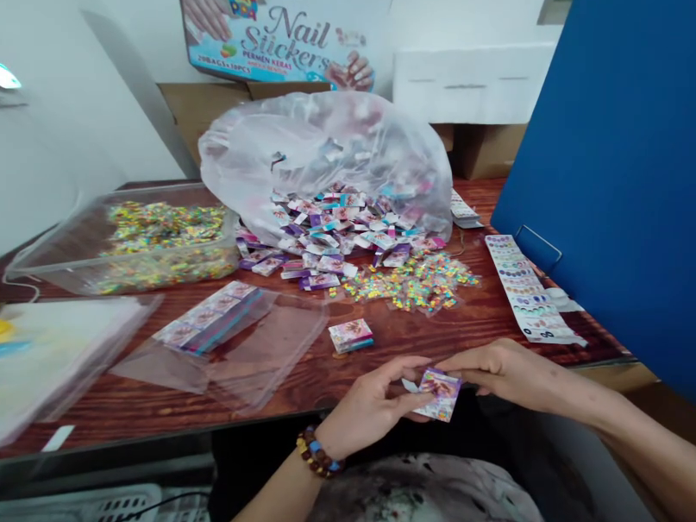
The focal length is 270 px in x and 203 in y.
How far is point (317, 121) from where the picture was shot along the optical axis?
2.501 ft

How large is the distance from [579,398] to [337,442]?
20.9 cm

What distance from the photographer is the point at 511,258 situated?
0.551 metres

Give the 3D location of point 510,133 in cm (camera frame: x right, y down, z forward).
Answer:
(55.8, -58.0, 91.3)

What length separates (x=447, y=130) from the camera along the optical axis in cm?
95.4

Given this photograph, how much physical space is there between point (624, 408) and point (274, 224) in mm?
634

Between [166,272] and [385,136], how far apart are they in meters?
0.636

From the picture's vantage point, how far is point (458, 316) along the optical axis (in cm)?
46.3

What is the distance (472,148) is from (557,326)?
0.921 meters

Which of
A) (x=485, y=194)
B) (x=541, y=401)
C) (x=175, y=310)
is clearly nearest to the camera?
(x=541, y=401)

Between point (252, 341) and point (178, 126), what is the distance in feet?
3.056

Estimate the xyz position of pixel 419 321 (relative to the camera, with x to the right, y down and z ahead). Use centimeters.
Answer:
(12.7, 14.1, 46.1)

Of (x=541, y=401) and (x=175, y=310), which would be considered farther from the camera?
(x=175, y=310)

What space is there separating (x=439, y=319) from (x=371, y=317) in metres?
0.120

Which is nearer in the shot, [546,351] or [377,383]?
[377,383]

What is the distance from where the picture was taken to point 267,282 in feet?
1.948

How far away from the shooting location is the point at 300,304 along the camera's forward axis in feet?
1.684

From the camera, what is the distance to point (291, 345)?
44.3 centimetres

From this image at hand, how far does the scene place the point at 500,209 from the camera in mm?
671

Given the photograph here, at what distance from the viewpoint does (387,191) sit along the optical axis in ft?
2.159

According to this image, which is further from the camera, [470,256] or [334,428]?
[470,256]

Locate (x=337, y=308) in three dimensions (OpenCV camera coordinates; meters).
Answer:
(-0.018, 0.119, 0.507)

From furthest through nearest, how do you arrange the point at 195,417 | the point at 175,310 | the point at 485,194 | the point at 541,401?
the point at 485,194 > the point at 175,310 > the point at 195,417 > the point at 541,401
